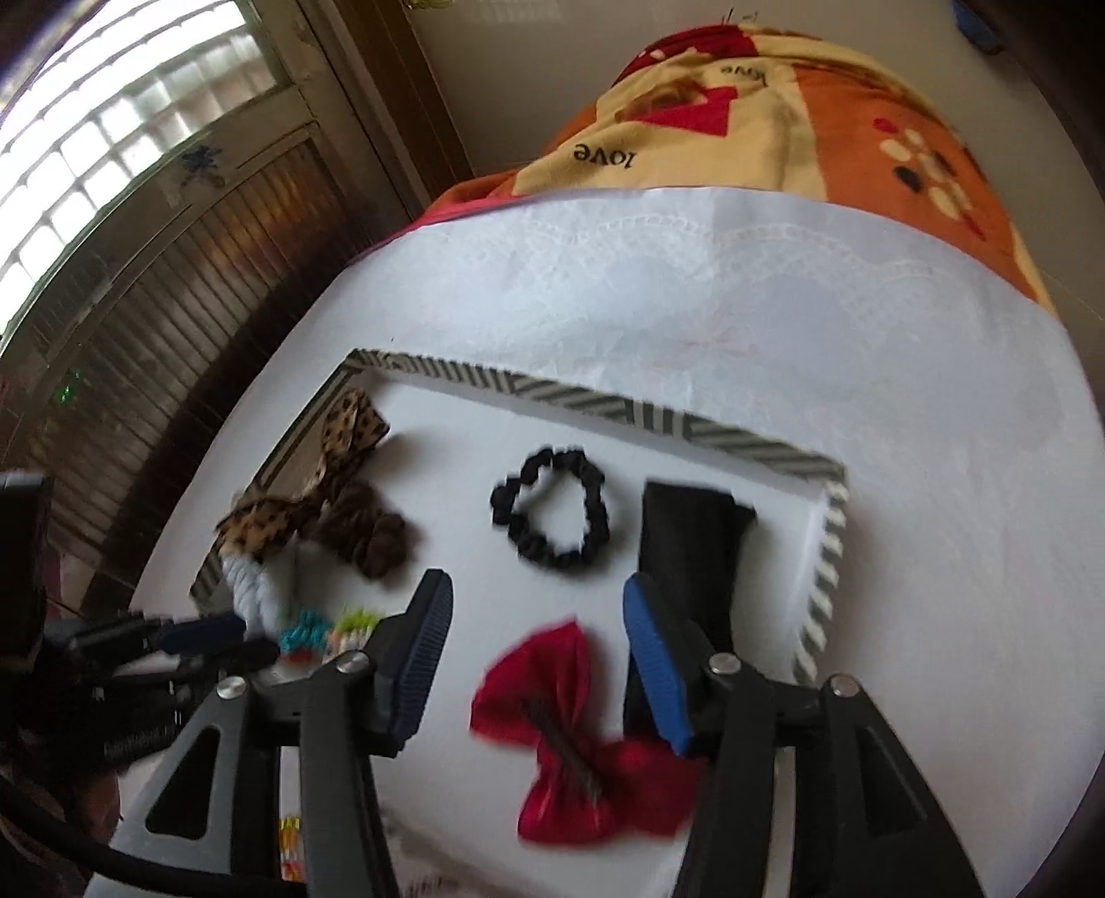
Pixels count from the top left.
To grasp the black scrunchie, what opening width is needed in centimetres? No need to be exact. Don't use digits.

Five centimetres.

Depth-wise, which is further back, the black scrunchie or the red bow?

The black scrunchie.

dist the black pouch at <692, 528> to the black scrunchie at <535, 547> in centimetres? No need to be exact. Don't use digits.

Eight centimetres.

